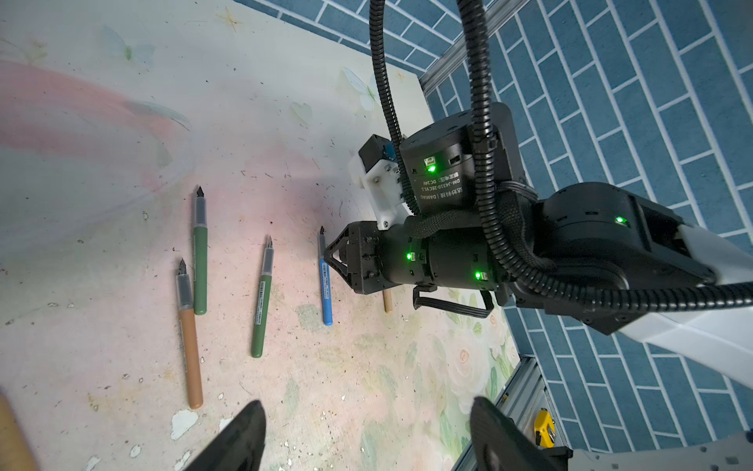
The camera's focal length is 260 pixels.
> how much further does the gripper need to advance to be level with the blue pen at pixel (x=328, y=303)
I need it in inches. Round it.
8 inches.
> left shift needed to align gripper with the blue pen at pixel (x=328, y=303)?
Yes.
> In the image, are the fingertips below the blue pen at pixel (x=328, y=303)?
Yes.
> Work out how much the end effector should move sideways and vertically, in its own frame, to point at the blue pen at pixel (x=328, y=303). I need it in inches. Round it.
Left: 2 inches / down: 4 inches.
